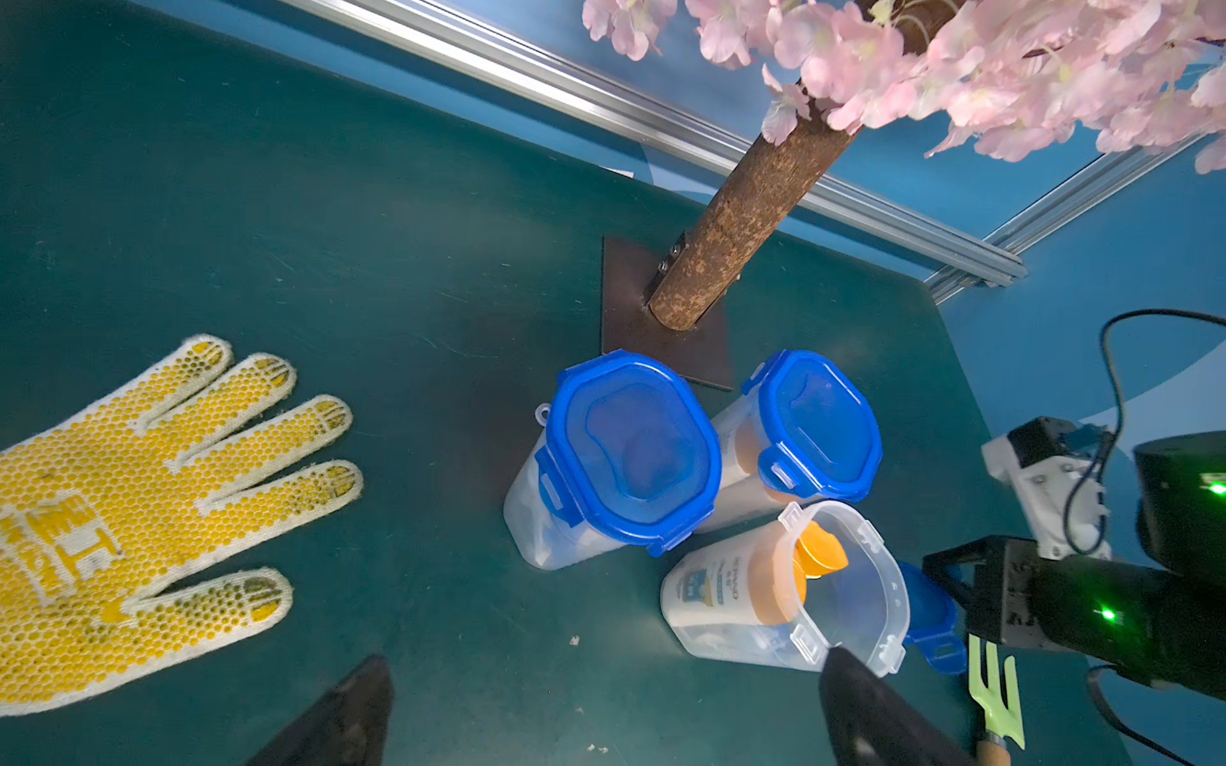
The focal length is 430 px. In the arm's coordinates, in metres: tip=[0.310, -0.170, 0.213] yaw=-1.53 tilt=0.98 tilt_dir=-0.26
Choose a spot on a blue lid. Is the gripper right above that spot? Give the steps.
Blue lid: at (628, 458)
Spot straight below the gripper: (471, 648)
Error right in the picture ~ 0.040 m
Error up in the picture ~ 0.073 m
Picture right, in the arm's axes = (cos(yaw), sin(yaw)) = (cos(-1.53), sin(-1.53)) = (0.041, -0.999)
Picture up, in the arm's axes = (-sin(yaw), cos(yaw)) = (0.999, 0.041)
Move = error right * picture right + error up * picture up = 0.040 * (0.041, -0.999) + 0.073 * (0.999, 0.041) = (0.075, -0.037) m
New position = tip + move = (0.310, -0.170) + (0.075, -0.037) = (0.385, -0.207) m
Length of the move = sqrt(0.075**2 + (-0.037)**2) = 0.084 m
Lined up (within 0.02 m)? 0.084 >= 0.02, so no
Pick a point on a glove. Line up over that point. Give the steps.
Glove: at (134, 498)
Spot straight below the gripper: (471, 648)
Error right in the picture ~ -0.180 m
Error up in the picture ~ 0.068 m
Picture right, in the arm's axes = (cos(yaw), sin(yaw)) = (cos(-1.53), sin(-1.53)) = (0.041, -0.999)
Picture up, in the arm's axes = (-sin(yaw), cos(yaw)) = (0.999, 0.041)
Move = error right * picture right + error up * picture up = -0.180 * (0.041, -0.999) + 0.068 * (0.999, 0.041) = (0.061, 0.183) m
New position = tip + move = (0.310, -0.170) + (0.061, 0.183) = (0.371, 0.013) m
Length of the move = sqrt(0.061**2 + 0.183**2) = 0.193 m
Lined up to begin with (within 0.02 m)? 0.193 >= 0.02, so no
